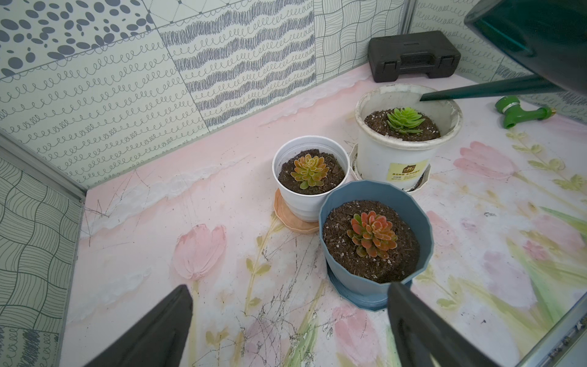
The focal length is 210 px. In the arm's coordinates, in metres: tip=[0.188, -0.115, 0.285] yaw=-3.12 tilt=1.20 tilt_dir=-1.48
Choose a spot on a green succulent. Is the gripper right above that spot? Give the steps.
Green succulent: at (404, 120)
Spot straight below the gripper: (320, 348)
Offset right in the picture ≈ 0.185 m
Offset up in the picture ≈ 0.293 m
Picture right, in the arm's axes = (cos(yaw), sin(yaw)) = (cos(-3.12), sin(-3.12)) = (-1.000, -0.022)
Picture up, in the arm's axes = (-sin(yaw), cos(yaw)) = (0.022, -1.000)
Move = offset right · picture right + offset up · picture up = 0.185 · (-1.000, -0.022) + 0.293 · (0.022, -1.000) = (-0.179, -0.297) m
New position = tip + move = (0.188, -0.115) + (-0.179, -0.297) = (0.009, -0.412) m
Distance to move = √((-0.179)² + (-0.297)²) = 0.347 m
Lined up (within 0.02 m)? 0.347 ≥ 0.02, so no
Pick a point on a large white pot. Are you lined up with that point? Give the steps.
Large white pot: at (387, 153)
Spot straight below the gripper: (320, 348)
Offset right in the picture ≈ 0.141 m
Offset up in the picture ≈ 0.233 m
Picture right, in the arm's axes = (cos(yaw), sin(yaw)) = (cos(-3.12), sin(-3.12)) = (-1.000, -0.022)
Picture up, in the arm's axes = (-sin(yaw), cos(yaw)) = (0.022, -1.000)
Move = offset right · picture right + offset up · picture up = 0.141 · (-1.000, -0.022) + 0.233 · (0.022, -1.000) = (-0.136, -0.236) m
New position = tip + move = (0.188, -0.115) + (-0.136, -0.236) = (0.052, -0.351) m
Distance to move = √((-0.136)² + (-0.236)²) = 0.272 m
Lined up (within 0.02 m)? 0.272 ≥ 0.02, so no
